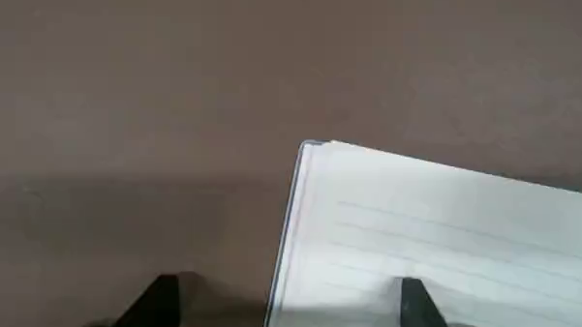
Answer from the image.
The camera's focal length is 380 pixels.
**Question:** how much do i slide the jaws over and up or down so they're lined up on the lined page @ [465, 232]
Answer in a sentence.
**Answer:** Depth aside, aligning with the lined page @ [465, 232] needs a move of 6.6 cm right and 2.5 cm up.

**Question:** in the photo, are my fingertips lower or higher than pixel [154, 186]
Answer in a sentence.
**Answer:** The fingertips are lower in the photo.

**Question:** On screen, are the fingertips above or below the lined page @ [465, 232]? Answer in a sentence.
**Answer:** The fingertips appear below the lined page @ [465, 232] in the camera image.

